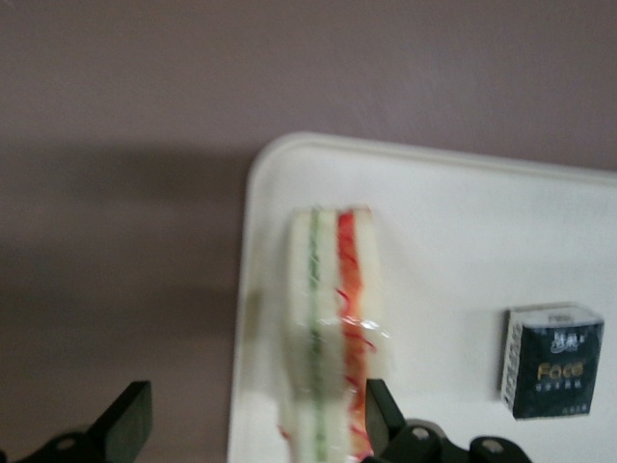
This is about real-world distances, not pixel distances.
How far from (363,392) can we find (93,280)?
186 millimetres

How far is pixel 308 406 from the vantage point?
7.61 inches

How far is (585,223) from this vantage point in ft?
0.812

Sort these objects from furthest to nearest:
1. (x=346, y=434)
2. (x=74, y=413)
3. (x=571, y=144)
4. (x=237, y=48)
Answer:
(x=74, y=413)
(x=571, y=144)
(x=237, y=48)
(x=346, y=434)

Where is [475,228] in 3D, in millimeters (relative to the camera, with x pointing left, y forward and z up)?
(-108, 244, 5)

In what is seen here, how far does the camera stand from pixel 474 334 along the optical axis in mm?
264

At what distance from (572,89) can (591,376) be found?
0.612ft

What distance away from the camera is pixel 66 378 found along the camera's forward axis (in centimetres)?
26.1

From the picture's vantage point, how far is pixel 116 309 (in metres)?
0.250

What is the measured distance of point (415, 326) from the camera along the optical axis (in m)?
0.260

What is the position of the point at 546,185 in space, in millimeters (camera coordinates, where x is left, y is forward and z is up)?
(-152, 240, 33)

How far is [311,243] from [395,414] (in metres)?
0.115

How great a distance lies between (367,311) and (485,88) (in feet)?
0.499

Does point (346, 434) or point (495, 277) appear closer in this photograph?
point (346, 434)

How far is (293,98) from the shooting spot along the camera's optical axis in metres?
0.222

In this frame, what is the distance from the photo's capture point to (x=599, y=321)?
0.787 feet

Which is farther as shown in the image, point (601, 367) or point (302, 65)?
point (601, 367)

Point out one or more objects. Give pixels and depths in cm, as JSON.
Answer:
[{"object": "sandwich", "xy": [333, 327], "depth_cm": 18.9}, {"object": "cream tray", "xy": [463, 231], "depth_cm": 24.5}]
